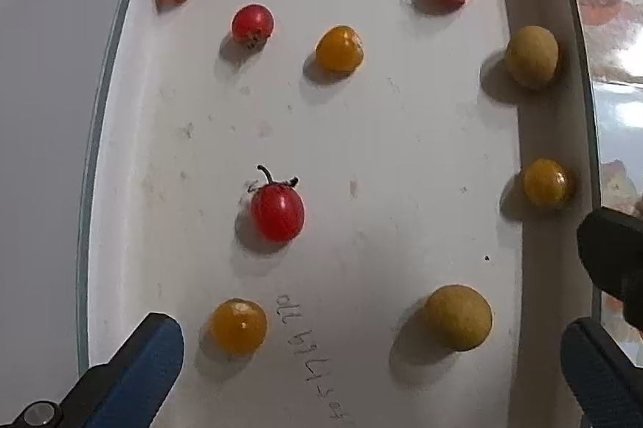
Of the white tray and the longan, the one farther from the camera is the white tray.
Looking through the camera, the yellow tomato is about 17 centimeters away.
